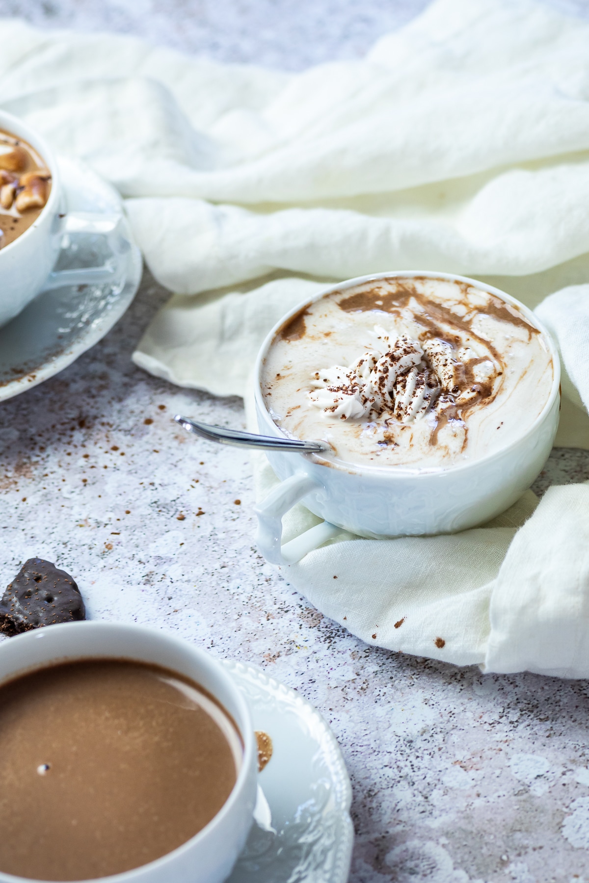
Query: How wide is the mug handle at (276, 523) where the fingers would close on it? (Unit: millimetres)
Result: ~29 millimetres.
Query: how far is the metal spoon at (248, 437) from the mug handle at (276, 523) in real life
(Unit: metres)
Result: ~0.032 metres.
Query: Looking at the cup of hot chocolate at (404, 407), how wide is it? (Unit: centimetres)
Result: ~9.9 centimetres.
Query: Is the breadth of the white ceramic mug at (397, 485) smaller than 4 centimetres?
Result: No.
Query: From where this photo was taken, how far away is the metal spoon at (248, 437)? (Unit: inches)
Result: ~18.5 inches.
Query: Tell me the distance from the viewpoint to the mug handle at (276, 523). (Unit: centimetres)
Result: ~46.6 centimetres.
